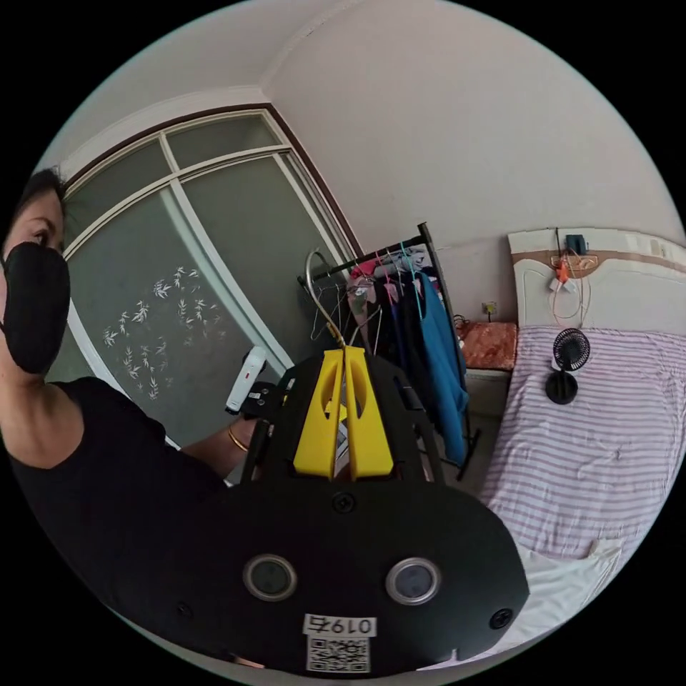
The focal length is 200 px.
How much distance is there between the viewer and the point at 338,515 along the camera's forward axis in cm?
4.1

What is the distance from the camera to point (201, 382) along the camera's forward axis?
0.920 meters

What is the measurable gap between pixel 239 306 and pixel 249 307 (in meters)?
0.055

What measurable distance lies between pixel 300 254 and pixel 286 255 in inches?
4.56

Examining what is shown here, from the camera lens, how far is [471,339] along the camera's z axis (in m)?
1.065

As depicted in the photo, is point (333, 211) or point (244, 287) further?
point (333, 211)

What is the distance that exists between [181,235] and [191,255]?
137 mm

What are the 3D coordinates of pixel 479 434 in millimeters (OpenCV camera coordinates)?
(916, 598, 1111)

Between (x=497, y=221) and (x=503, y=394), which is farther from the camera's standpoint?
(x=503, y=394)

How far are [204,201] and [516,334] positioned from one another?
197.9cm

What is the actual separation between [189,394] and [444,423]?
3.949ft

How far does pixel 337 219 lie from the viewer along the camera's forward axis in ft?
4.607

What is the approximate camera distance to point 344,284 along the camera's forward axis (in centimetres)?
158.7

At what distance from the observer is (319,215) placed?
1.361 metres

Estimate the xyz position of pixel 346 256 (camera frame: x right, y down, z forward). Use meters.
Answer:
(0.009, -0.751, 1.583)

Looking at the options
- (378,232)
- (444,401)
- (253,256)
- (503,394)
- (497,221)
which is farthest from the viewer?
(378,232)

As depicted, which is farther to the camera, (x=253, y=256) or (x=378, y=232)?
(x=378, y=232)

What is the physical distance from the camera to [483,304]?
1.130 m

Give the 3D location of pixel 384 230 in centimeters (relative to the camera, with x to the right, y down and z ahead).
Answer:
(28.2, -84.0, 129.6)

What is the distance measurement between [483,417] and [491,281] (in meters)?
0.917

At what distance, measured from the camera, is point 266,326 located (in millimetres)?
1191

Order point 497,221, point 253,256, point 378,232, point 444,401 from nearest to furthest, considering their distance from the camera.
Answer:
1. point 444,401
2. point 497,221
3. point 253,256
4. point 378,232

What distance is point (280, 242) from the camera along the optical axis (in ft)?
3.958
